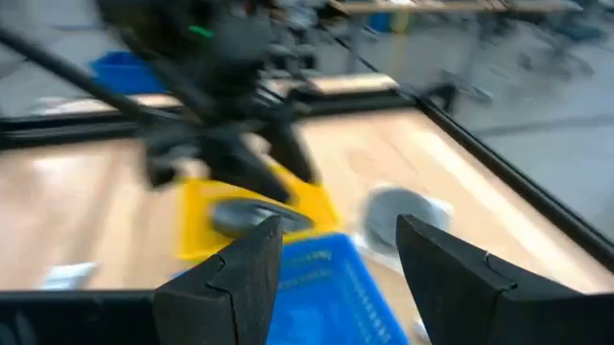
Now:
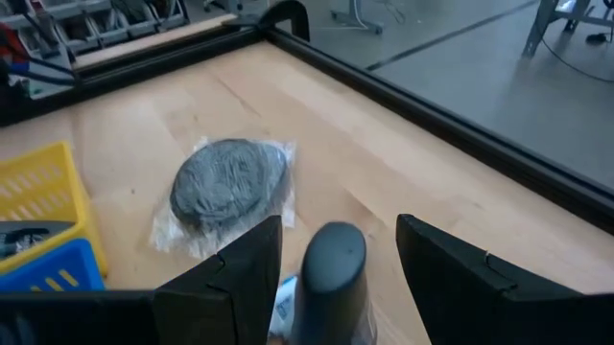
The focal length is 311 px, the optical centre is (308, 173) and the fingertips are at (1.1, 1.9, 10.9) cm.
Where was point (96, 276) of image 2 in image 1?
[358, 261]
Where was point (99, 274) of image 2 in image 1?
[360, 260]
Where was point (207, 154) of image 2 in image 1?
[391, 196]
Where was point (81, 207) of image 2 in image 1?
[336, 211]
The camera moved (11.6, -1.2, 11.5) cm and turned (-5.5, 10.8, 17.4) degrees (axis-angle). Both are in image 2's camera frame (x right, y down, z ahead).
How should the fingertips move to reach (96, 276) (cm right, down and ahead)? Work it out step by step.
In image 1: (358, 261)
Lens distortion: small
Corrected for the turn = (358, 261) rotated by (5.5, -10.8, -17.4) degrees = (318, 219)
Disparity in x = 318 - 96 = 222 px
Pixels from centre = 318 - 308 = 10 px
Depth = (focal length * move right - pixels from centre * move ahead) / disparity = (311 * 11.6 - 10 * 11.5) / 222 = (3607.6 - 115) / 222 = 3492.6 / 222 = 15.7 cm
Right of the camera = (x - centre x) * depth / focal length = (96 - 308) * 15.7 / 311 = -10.7 cm
Down from the camera = (y - centre y) * depth / focal length = (276 - 173) * 15.7 / 311 = 5.2 cm
Offset = (right, down, depth) - fingertips = (-10.7, 5.2, 15.7) - (1.1, 1.9, 10.9) = (-11.8, 3.3, 4.8) cm
Between the fingers? no
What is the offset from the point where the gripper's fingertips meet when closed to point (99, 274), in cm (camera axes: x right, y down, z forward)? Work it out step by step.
In image 1: (360, 260)
Lens distortion: small
Corrected for the turn = (360, 260) rotated by (5.5, -10.8, -17.4) degrees = (320, 218)
Disparity in x = 320 - 99 = 221 px
Pixels from centre = 320 - 308 = 12 px
Depth = (focal length * move right - pixels from centre * move ahead) / disparity = (311 * 11.6 - 12 * 11.5) / 221 = (3607.6 - 138) / 221 = 3469.6 / 221 = 15.7 cm
Right of the camera ≈ -10.7 cm
Down from the camera ≈ 5.2 cm
Offset = (right, down, depth) - fingertips = (-10.7, 5.2, 15.7) - (1.1, 1.9, 10.9) = (-11.8, 3.3, 4.8) cm
Between the fingers? no
